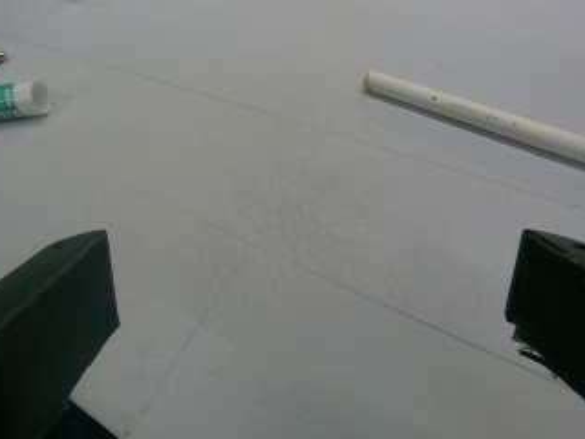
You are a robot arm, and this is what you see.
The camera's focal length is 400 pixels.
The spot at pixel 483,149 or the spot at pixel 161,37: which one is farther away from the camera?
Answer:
the spot at pixel 161,37
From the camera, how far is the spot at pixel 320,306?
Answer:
195 millimeters
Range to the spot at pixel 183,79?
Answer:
304 millimeters
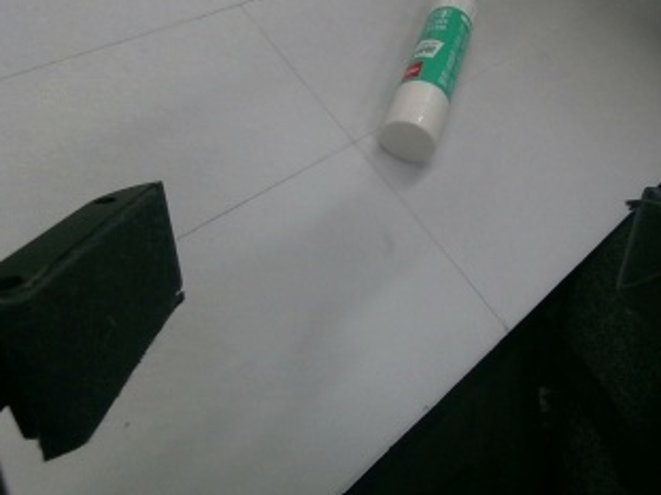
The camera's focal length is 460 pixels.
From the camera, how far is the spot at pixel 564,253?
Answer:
211 millimeters
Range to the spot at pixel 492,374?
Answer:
217 millimeters
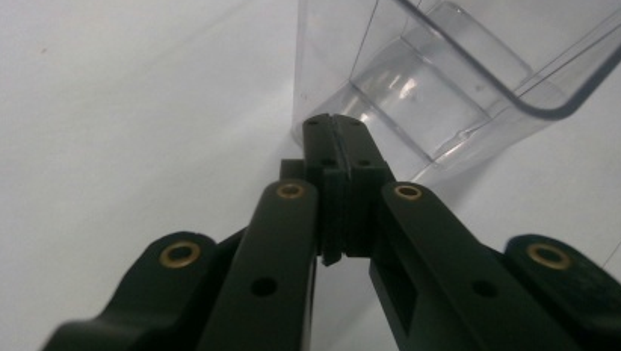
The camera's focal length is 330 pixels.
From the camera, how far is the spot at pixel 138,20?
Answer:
167 millimeters
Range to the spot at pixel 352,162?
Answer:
90 millimeters
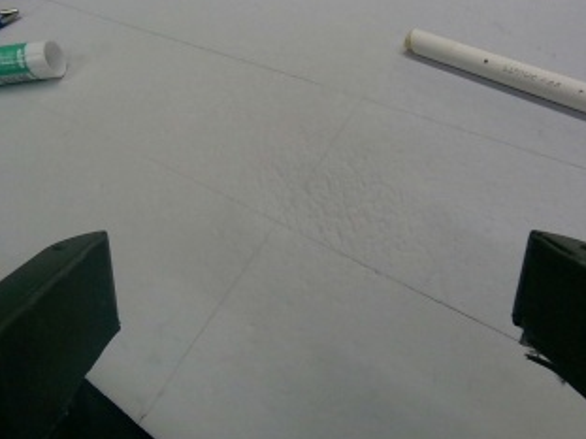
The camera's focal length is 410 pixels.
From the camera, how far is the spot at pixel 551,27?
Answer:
246 millimeters
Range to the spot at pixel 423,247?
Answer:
191 millimeters
